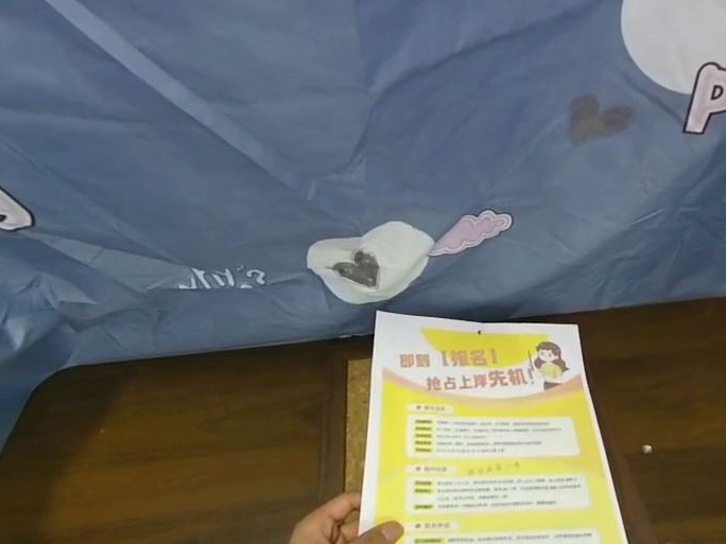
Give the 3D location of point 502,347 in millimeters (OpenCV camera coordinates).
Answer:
(139, 83, 516)

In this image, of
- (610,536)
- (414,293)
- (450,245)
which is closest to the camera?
(610,536)

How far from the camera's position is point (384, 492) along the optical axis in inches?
16.76

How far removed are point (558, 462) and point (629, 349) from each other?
241 mm

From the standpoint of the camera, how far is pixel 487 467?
44.0 centimetres

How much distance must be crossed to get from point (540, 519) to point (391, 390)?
17.1 cm

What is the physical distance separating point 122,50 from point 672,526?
1.858 feet

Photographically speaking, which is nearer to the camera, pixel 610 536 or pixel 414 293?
pixel 610 536

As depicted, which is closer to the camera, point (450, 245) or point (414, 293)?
point (450, 245)

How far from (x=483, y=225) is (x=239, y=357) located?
0.352m

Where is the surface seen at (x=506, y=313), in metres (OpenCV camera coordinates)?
(0.172, 0.055, 0.625)

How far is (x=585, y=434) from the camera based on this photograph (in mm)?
444

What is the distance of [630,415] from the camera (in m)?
0.529

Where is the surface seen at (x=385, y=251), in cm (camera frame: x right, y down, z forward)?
(2.1, -2.1, 48.8)

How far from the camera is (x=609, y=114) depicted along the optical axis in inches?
17.06

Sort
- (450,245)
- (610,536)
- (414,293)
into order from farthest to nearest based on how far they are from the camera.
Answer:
(414,293), (450,245), (610,536)

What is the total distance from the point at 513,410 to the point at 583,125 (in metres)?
0.290

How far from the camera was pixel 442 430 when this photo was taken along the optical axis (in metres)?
0.462

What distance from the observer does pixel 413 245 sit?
1.615ft

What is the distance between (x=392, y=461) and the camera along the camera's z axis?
1.457ft

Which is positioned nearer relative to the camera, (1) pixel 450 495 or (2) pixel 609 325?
(1) pixel 450 495

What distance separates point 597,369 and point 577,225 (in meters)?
0.204

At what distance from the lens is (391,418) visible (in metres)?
0.462
